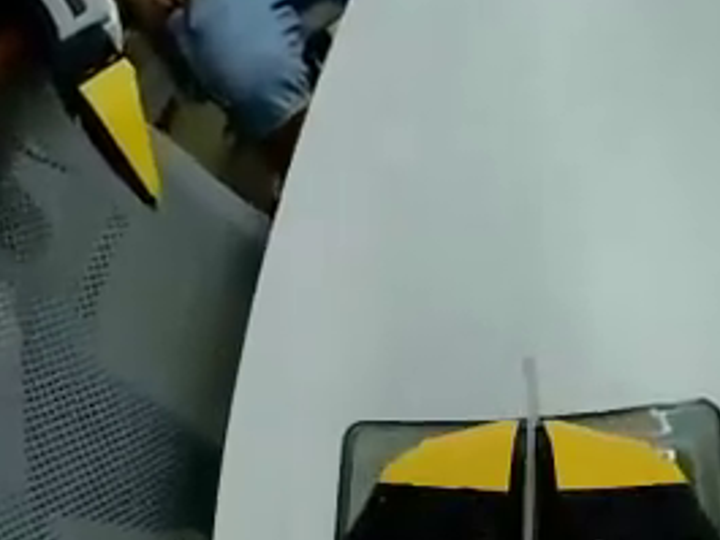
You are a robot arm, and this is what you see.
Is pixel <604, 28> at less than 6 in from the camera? No.
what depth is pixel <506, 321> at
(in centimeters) Around 23.3 cm.
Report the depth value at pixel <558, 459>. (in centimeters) Approximately 9.5 cm.
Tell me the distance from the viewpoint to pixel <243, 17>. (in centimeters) It's roughly 91.9 cm from the lens.
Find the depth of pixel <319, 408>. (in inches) Somewhere near 9.6 in.
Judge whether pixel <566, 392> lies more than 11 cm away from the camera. Yes.
